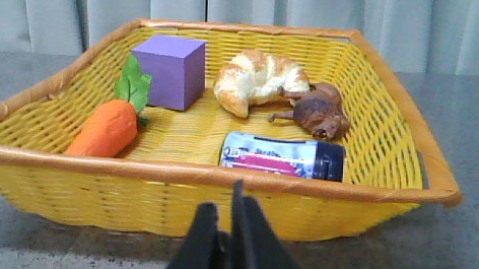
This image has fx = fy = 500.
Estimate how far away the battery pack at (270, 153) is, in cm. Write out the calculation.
Physical size ≈ 7.7 cm
Endpoints: (222, 148), (343, 163)
Apparent size = √((343 − 222)² + (163 − 148)²) = 122 px
Distance = focal length × physical size ÷ apparent size = 500 × 7.7 ÷ 122 = 31.6 cm
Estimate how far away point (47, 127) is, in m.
0.386
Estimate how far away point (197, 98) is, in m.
0.551
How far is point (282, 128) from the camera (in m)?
0.487
